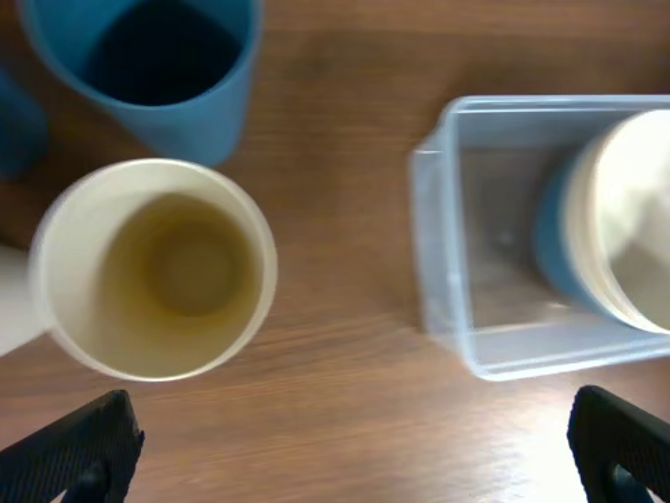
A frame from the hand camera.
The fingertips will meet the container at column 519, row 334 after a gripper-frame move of 5.6 inches right, 6.6 inches down and 10.1 inches forward.
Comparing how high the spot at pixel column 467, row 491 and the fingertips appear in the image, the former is lower.
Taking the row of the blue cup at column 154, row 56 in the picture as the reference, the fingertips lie below it.
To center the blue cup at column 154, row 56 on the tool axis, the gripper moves 5.2 inches left and 2.3 inches up.
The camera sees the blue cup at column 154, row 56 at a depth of 11.4 inches.
